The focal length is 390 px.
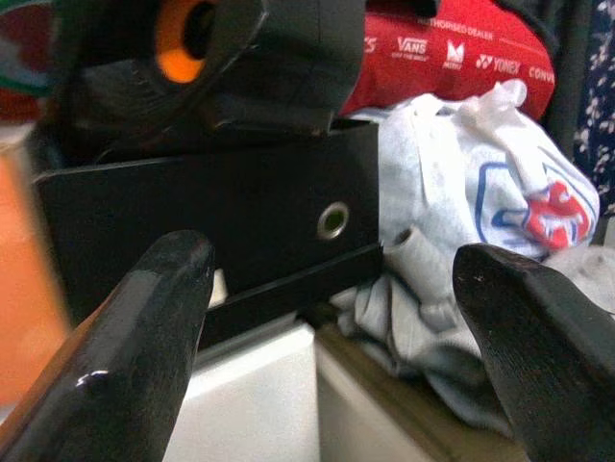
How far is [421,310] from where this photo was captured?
25.6 centimetres

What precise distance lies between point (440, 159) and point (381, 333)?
0.549 ft

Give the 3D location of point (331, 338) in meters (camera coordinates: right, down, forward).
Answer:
(0.015, 0.078, 0.282)

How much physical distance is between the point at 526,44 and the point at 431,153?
0.22m

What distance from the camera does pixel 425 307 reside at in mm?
256

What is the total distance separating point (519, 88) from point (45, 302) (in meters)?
0.47

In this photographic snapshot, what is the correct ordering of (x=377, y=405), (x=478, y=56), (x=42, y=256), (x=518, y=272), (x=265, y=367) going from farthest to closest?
(x=478, y=56)
(x=265, y=367)
(x=377, y=405)
(x=42, y=256)
(x=518, y=272)

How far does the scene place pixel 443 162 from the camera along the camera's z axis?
0.34 m

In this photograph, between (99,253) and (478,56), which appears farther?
(478,56)

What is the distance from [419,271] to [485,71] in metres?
0.27

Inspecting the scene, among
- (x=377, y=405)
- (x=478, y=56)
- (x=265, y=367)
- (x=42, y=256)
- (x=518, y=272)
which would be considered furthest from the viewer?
(x=478, y=56)

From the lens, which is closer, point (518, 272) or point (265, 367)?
point (518, 272)

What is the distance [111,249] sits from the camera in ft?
0.65

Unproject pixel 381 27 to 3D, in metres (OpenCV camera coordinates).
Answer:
(0.066, -0.191, 0.364)

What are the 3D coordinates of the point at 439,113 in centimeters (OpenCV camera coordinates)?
(12.4, -11.4, 37.4)

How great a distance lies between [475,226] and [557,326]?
0.920 ft

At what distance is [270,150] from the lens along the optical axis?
22.9 centimetres

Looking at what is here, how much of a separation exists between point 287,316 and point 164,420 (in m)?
0.22

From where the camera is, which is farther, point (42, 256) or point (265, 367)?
point (265, 367)

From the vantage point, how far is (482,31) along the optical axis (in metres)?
0.42

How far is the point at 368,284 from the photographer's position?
0.956ft

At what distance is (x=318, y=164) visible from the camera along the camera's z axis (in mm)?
253

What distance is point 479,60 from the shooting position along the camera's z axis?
41.3 cm
